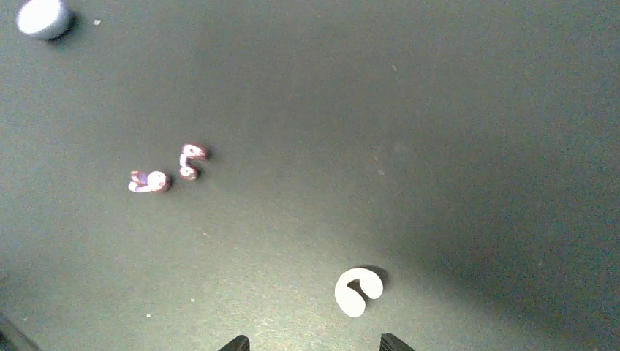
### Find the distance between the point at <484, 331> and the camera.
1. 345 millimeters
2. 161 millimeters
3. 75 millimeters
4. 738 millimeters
2

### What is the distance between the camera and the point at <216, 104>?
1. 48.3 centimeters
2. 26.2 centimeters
2

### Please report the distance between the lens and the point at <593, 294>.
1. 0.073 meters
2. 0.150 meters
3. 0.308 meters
2

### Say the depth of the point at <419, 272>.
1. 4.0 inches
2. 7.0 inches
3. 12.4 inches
2

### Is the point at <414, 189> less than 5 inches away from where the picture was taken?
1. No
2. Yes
1

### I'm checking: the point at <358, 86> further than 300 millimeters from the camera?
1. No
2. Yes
1

